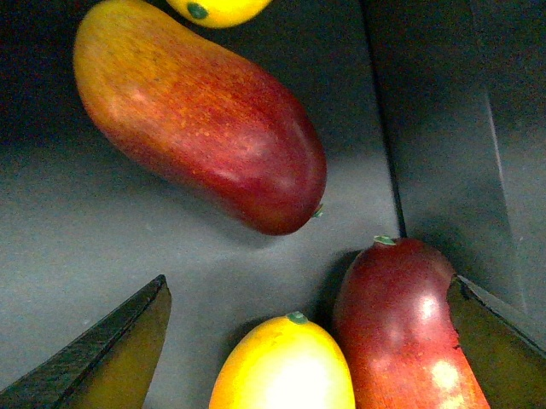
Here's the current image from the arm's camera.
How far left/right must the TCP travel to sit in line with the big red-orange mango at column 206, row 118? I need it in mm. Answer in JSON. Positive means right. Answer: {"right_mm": -32}
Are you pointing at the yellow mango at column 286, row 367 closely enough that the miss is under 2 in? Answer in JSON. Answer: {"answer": true}
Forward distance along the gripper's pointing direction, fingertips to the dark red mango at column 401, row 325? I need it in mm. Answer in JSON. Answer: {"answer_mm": 14}
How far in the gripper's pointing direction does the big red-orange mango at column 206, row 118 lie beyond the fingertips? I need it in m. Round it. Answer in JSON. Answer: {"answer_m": 0.04}
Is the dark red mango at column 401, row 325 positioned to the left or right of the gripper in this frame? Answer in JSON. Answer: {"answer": "right"}
